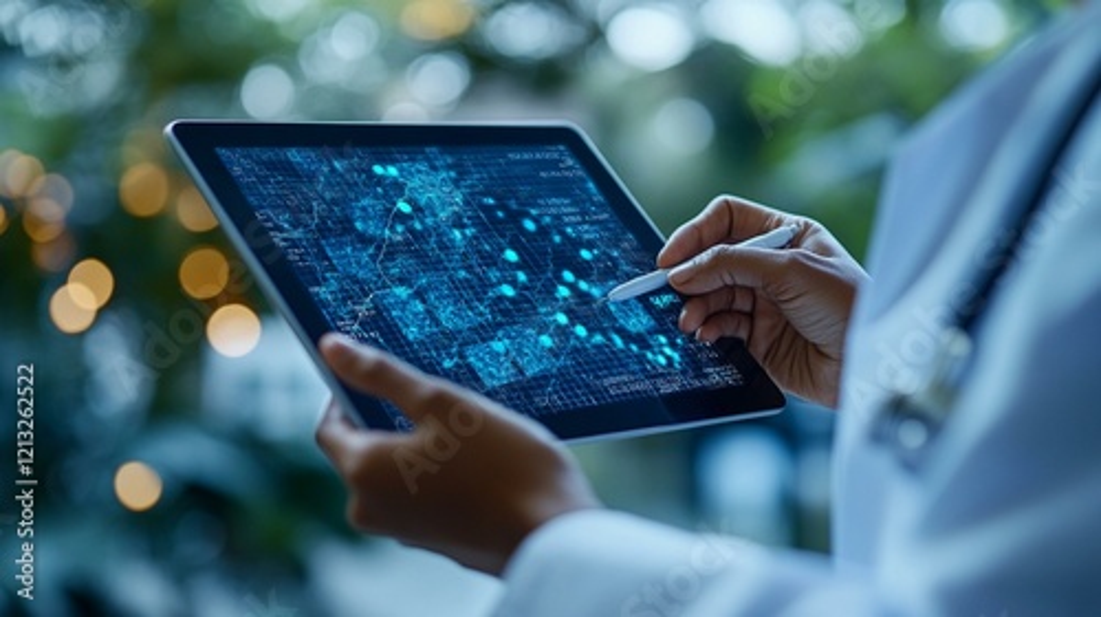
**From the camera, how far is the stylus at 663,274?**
40.3 inches

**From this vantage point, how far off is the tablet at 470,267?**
38.4 inches

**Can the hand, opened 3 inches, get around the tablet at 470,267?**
no

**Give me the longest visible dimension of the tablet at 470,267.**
11.4 inches

